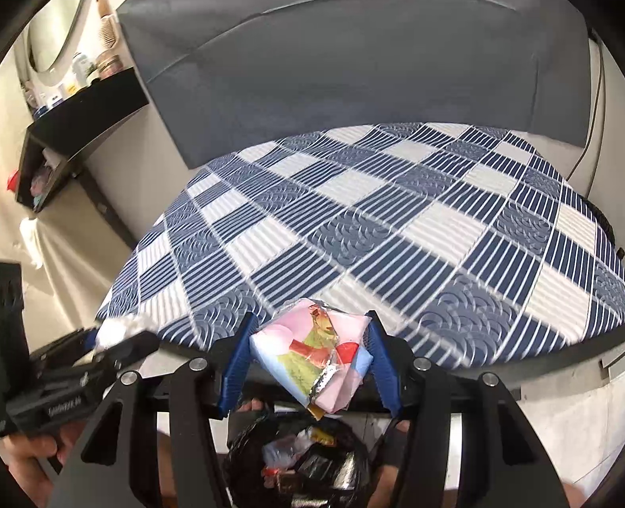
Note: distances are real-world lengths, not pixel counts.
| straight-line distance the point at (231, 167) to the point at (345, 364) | 50.9 centimetres. |
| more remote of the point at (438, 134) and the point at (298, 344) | The point at (438, 134). |
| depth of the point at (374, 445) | 39.1 centimetres. |
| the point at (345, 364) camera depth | 9.2 centimetres. |
